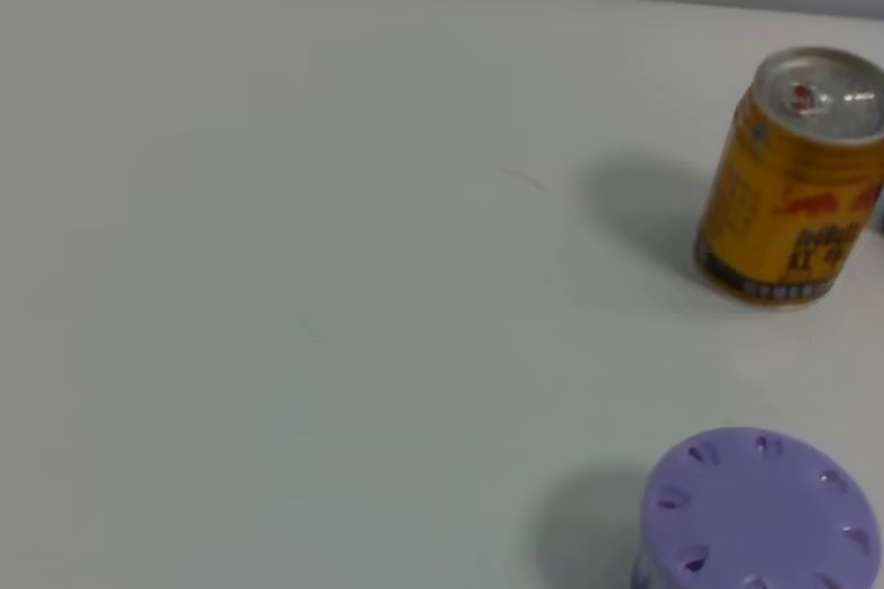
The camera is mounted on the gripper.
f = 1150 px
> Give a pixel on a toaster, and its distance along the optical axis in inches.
No toaster in this image
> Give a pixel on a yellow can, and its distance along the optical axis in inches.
(797, 177), 18 inches
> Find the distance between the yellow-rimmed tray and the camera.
Can't see any yellow-rimmed tray
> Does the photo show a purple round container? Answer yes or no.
Yes
